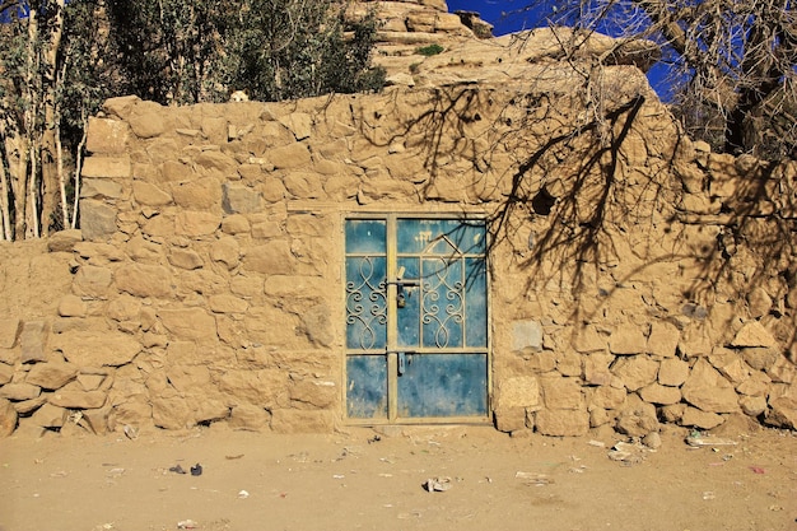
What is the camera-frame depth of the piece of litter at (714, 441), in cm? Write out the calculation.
Edges: (686, 442), (738, 442)
Actual size across the line of sight ≈ 34.7 cm
Size in pixels = 738 − 686 = 52 px
Focal length ≈ 710 px
Distance = focal length × actual size / size in pixels = 710 × 34.7 / 52 = 473.8 cm
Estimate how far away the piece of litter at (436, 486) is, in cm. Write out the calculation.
Edges: (422, 485), (450, 484)
Actual size across the line of sight ≈ 15.9 cm
Size in pixels = √((450 − 422)² + (485 − 484)²) = 28 px
Distance = focal length × actual size / size in pixels = 710 × 15.9 / 28 = 403.2 cm
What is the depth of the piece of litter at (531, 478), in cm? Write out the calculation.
Edges: (514, 477), (552, 480)
Actual size across the line of sight ≈ 22.5 cm
Size in pixels = √((552 − 514)² + (480 − 477)²) = 38 px
Distance = focal length × actual size / size in pixels = 710 × 22.5 / 38 = 420.4 cm
